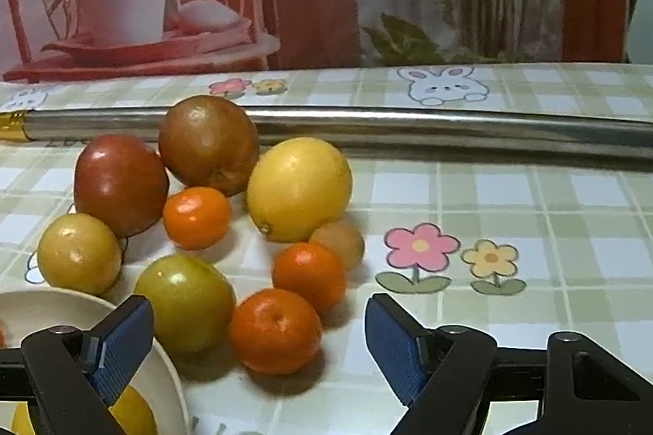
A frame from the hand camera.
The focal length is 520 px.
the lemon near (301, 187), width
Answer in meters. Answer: 0.059 m
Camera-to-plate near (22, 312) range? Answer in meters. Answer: 0.249 m
